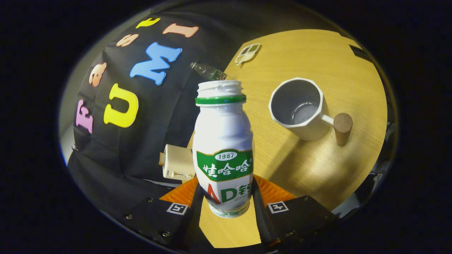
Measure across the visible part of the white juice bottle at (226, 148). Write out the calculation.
Real size ≈ 5.0 cm
Edges: (192, 149), (252, 148)
Apparent size = √((252 − 192)² + (149 − 148)²) = 60 px
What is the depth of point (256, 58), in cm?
41.4
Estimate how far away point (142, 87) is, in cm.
53.6
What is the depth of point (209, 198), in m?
0.100
